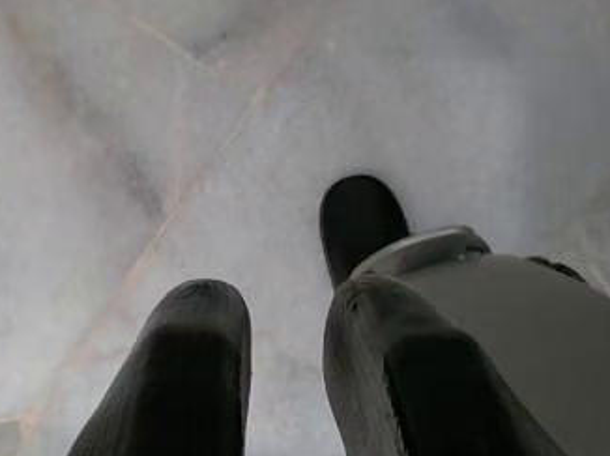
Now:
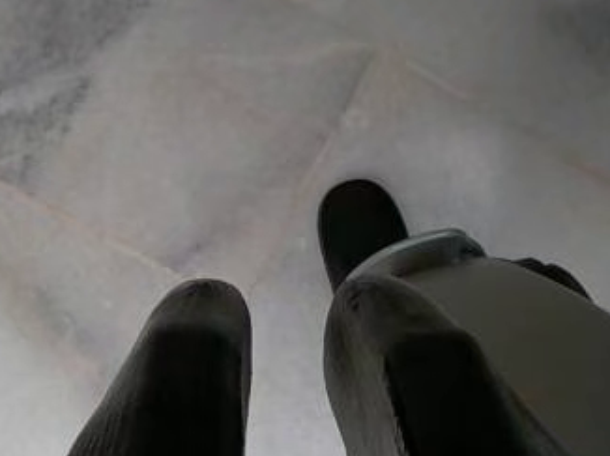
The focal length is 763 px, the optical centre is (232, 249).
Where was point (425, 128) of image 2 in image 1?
out of view
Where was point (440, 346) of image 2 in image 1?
on the gripper
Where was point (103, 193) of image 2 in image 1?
out of view
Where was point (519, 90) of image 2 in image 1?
out of view
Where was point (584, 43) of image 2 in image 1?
out of view
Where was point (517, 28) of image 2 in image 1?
out of view
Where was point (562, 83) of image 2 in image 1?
out of view
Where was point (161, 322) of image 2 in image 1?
on the gripper
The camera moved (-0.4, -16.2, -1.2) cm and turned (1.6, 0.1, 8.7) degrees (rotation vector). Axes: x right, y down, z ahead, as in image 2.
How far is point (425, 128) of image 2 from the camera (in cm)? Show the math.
Match in image 1: out of view, so can't triangulate
Depth by eye ≈ 64.5 cm
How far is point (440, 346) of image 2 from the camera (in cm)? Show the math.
Match in image 1: it moves with the camera, so can't triangulate
Depth by eye ≈ 7.3 cm
